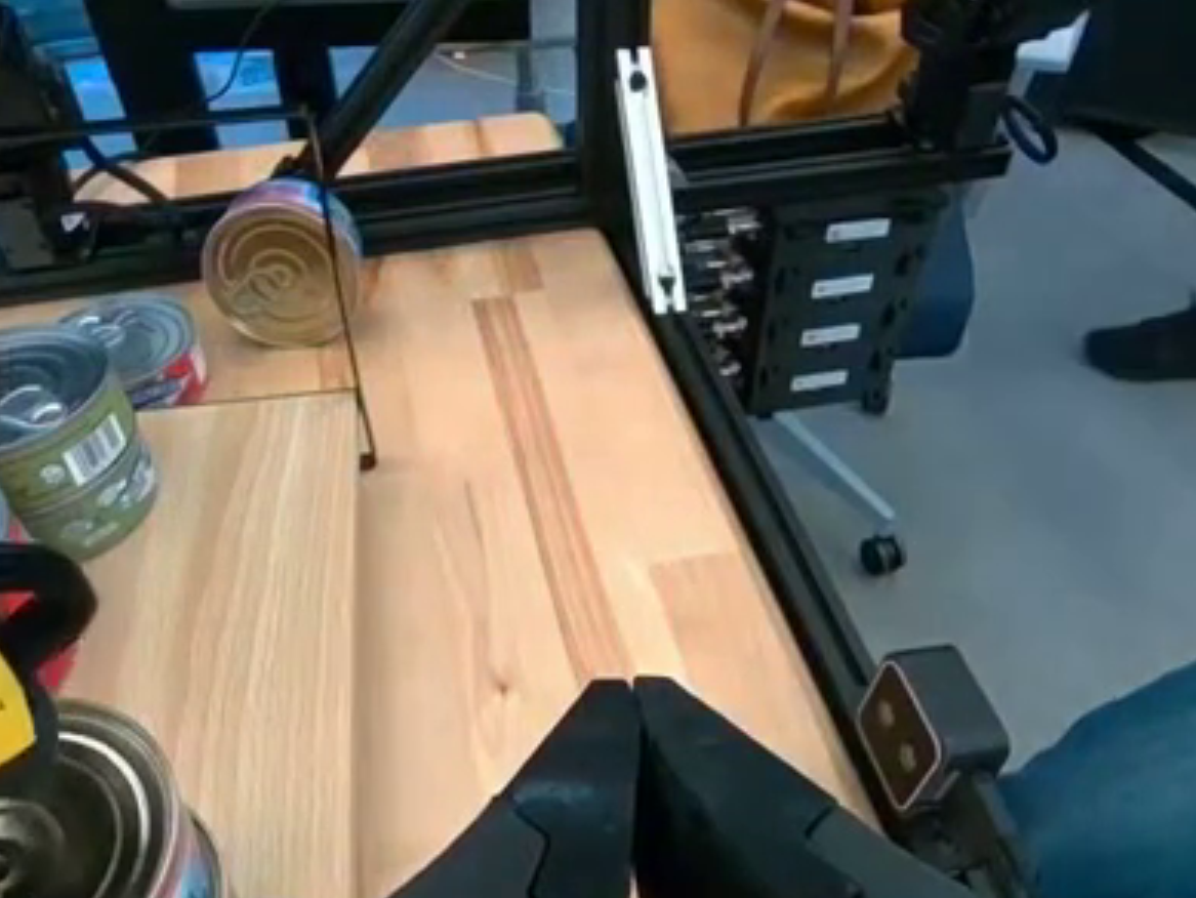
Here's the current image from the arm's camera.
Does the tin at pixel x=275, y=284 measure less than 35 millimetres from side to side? nope
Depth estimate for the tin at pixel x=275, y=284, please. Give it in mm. That's 549 millimetres.
